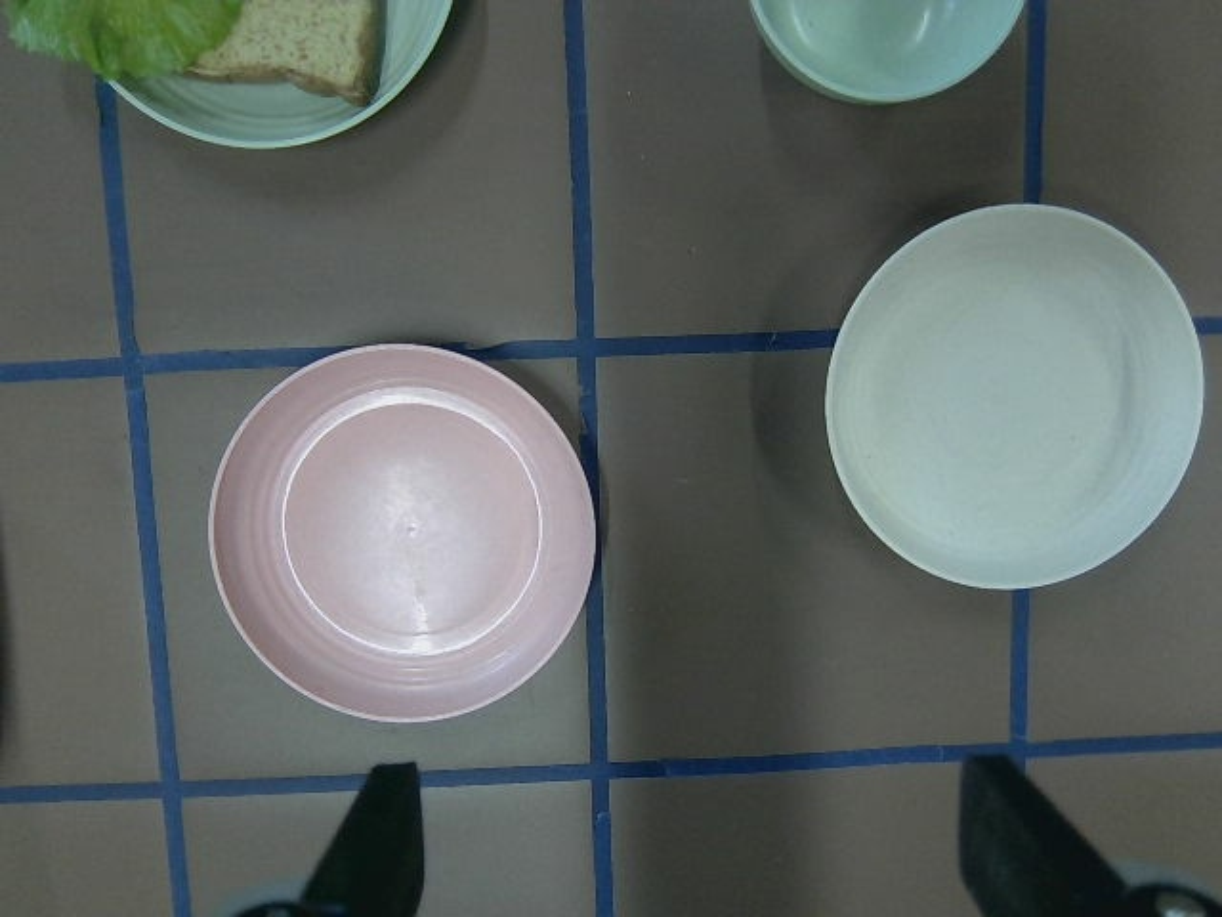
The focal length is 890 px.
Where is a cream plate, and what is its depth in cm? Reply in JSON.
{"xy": [1012, 394], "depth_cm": 48.4}
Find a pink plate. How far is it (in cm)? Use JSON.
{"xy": [401, 530], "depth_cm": 49.2}
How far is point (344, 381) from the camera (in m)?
0.474
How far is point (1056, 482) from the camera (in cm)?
48.9
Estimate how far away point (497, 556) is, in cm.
49.6
